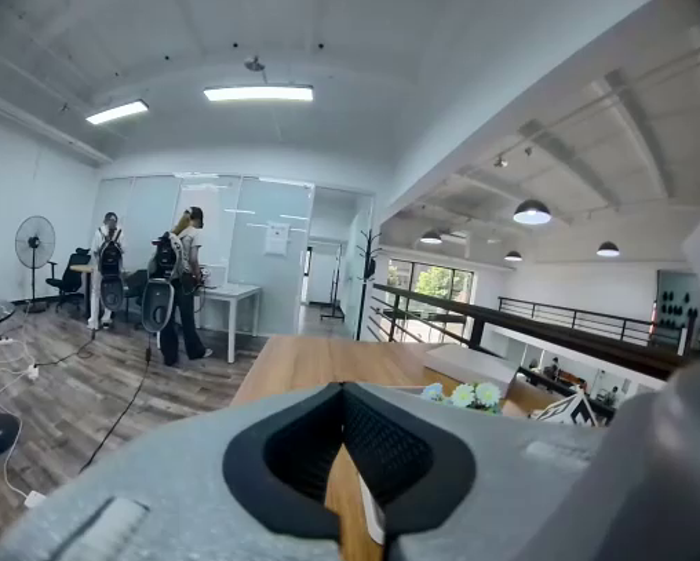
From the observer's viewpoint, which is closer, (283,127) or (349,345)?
(349,345)

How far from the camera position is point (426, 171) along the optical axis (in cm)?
191.4

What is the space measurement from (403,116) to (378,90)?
1.844ft

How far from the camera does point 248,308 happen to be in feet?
10.007

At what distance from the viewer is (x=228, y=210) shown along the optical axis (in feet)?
9.595

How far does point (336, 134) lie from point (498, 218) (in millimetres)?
5021

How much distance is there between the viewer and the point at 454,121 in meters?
1.454

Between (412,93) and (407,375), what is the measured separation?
3.323 meters

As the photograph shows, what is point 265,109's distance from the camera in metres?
2.654

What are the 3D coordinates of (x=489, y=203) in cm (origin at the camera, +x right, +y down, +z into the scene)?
(376.8, -208.5, 486.4)

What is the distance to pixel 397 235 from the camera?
6493 mm

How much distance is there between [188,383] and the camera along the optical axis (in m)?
1.490

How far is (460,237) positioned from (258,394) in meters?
6.591

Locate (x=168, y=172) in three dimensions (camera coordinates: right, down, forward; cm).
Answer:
(-314.0, -189.0, 270.3)

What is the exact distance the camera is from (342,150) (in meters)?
3.116

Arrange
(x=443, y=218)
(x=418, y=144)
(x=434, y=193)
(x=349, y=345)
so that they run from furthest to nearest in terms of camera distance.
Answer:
(x=443, y=218) → (x=434, y=193) → (x=418, y=144) → (x=349, y=345)

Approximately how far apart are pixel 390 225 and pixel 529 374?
6.108 m

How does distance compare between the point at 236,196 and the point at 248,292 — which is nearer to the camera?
the point at 248,292

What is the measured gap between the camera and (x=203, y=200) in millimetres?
2849

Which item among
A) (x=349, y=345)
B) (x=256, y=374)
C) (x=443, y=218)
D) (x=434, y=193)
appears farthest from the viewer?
(x=443, y=218)

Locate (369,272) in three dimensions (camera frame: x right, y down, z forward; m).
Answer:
(0.295, -0.123, 3.070)

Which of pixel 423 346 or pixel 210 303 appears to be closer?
pixel 423 346

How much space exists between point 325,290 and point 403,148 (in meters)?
4.835
